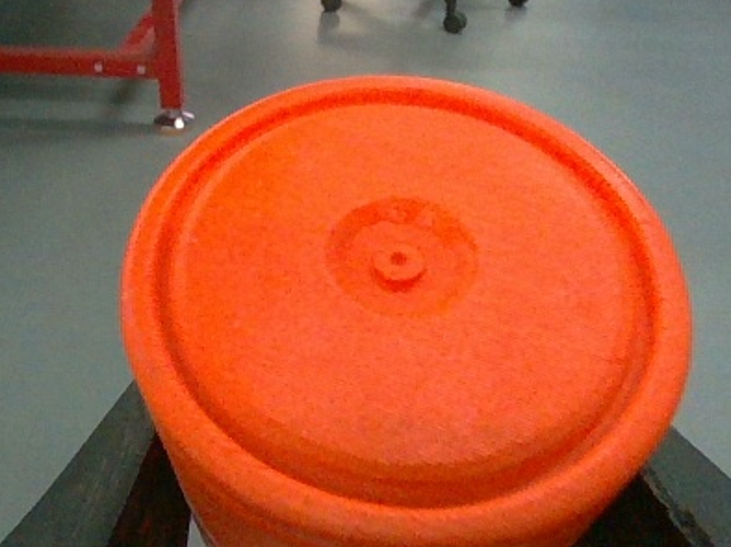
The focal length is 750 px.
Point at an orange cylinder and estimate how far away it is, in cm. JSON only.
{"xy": [409, 323], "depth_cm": 6.4}
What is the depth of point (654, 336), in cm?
6.2
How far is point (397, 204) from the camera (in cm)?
6.7
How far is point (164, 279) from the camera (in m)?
0.065
